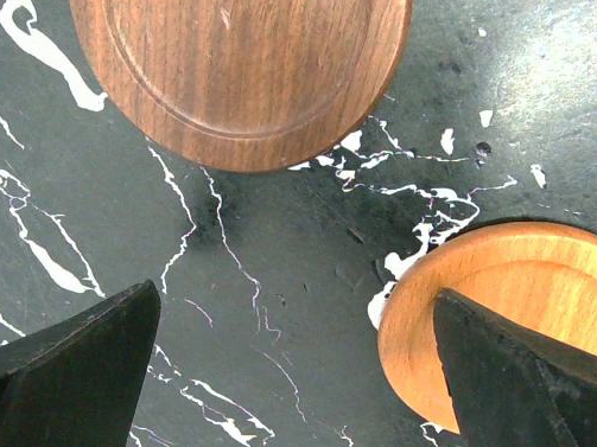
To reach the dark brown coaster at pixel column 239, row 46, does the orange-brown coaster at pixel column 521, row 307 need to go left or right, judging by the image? left
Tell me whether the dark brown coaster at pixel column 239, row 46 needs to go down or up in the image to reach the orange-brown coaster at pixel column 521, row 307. down
